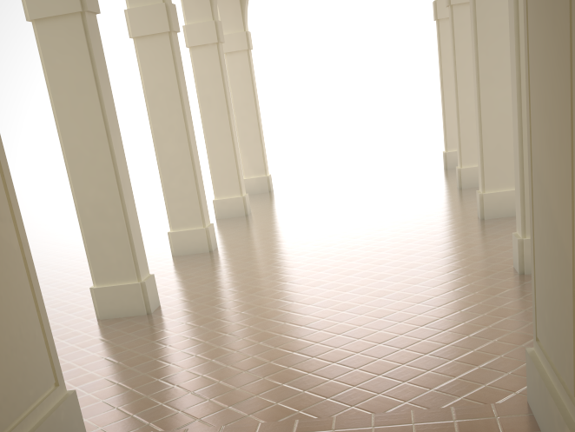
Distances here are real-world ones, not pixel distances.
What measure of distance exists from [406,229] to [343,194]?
5524 mm

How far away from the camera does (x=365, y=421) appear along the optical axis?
5580 millimetres

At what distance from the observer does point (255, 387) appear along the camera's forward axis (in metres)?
6.62

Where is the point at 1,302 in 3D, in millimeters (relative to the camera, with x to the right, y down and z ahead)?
(-1951, 586, 5188)

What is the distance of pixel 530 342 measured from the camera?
22.3 ft

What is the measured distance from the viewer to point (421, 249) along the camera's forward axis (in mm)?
11303

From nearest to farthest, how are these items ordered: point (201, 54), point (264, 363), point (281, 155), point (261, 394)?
point (261, 394), point (264, 363), point (201, 54), point (281, 155)

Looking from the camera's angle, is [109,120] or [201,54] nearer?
[109,120]

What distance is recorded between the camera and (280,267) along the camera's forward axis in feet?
37.5

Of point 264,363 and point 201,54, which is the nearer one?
point 264,363

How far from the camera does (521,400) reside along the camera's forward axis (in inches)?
219

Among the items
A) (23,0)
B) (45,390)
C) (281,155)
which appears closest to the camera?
(45,390)

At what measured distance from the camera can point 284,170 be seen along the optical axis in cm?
2640

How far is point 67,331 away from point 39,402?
4093 mm

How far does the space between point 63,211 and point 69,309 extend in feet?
44.6

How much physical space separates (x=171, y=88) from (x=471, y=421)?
916 cm

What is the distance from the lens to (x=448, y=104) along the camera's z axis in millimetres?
20163

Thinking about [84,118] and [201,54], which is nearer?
[84,118]

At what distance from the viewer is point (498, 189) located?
42.0 feet

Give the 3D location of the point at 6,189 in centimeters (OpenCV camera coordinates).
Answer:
(-200, -17, 558)

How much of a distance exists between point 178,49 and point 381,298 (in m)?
6.38

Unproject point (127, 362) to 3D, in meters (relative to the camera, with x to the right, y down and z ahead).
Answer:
(-1.68, 1.52, 7.84)

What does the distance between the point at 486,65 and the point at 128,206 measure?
6191 mm
